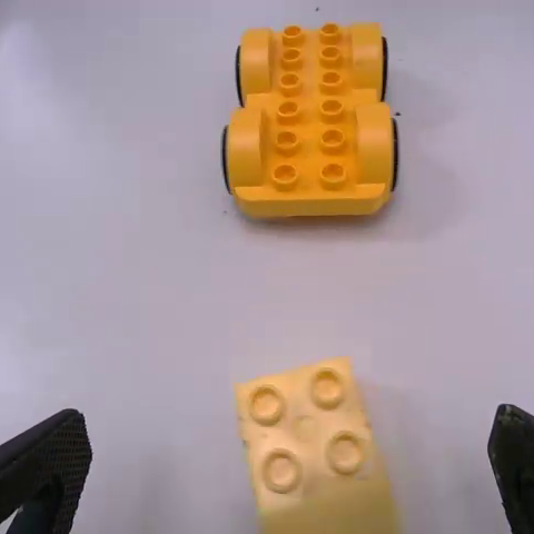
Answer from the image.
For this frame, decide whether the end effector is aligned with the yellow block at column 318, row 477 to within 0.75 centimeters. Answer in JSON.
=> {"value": false}
